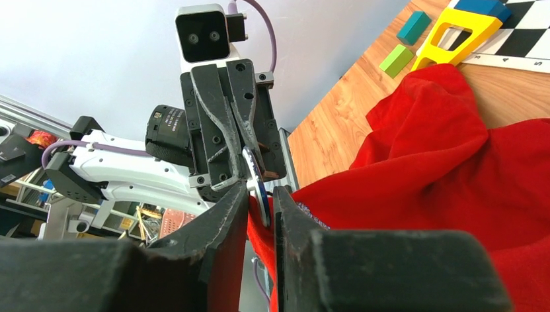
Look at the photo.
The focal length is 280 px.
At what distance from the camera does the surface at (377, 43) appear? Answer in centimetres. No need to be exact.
59cm.

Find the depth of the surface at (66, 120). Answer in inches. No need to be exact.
Roughly 27in from the viewpoint.

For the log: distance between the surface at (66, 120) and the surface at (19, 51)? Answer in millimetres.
Straight line: 173mm.

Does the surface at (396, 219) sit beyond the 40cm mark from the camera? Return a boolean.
false

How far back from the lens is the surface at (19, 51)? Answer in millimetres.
579mm, roughly.

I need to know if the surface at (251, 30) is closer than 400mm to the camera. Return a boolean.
false

